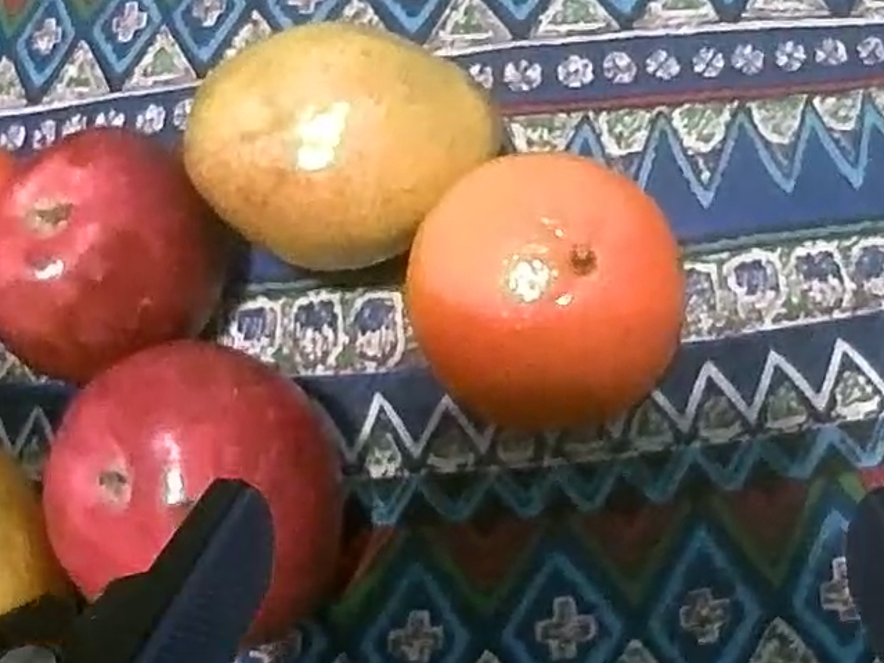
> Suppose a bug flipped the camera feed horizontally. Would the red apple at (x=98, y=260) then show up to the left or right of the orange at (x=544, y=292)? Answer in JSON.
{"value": "right"}
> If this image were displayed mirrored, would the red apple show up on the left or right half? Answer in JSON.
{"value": "right"}
